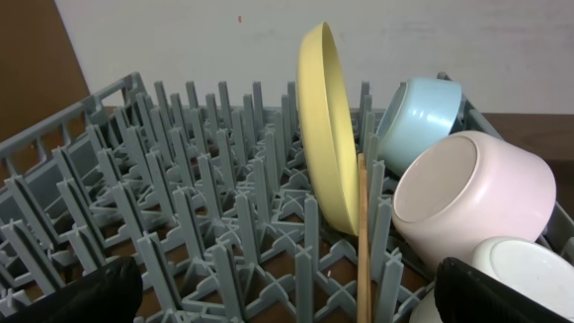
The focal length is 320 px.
pixel <412, 273> vs pixel <505, 282> depth delta: 4.5 inches.
estimated depth of pixel <396, 197>: 11.0 inches.
front-most of pixel <123, 74>, pixel <530, 123>: Pixel <530, 123>.
